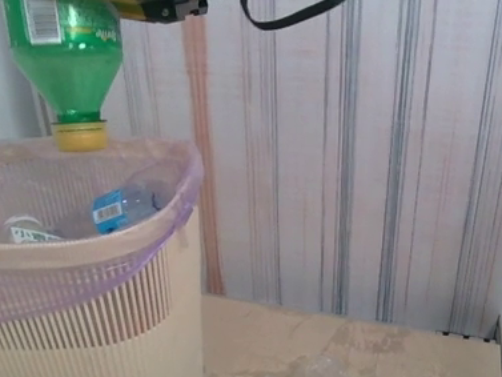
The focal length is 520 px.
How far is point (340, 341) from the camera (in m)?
0.739
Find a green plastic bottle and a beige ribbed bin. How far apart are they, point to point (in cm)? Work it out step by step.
Green plastic bottle: pixel (65, 36), depth ≈ 28.8 cm
Beige ribbed bin: pixel (121, 345), depth ≈ 43.1 cm
Difference in the image plane ≈ 20.7 cm
Depth difference = 43.1 − 28.8 = 14.3 cm
Distance = √(difference in the image plane² + depth difference²) = √(20.7² + 14.3²) = 25.2 cm
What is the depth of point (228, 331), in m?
0.756
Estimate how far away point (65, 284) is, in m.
0.383
